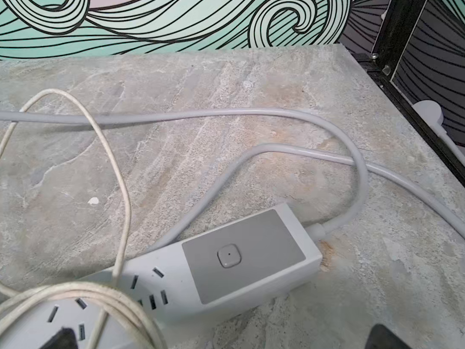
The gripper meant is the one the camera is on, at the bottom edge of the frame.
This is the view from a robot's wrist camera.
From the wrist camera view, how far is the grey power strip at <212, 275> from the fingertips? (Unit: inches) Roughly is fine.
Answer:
3in.
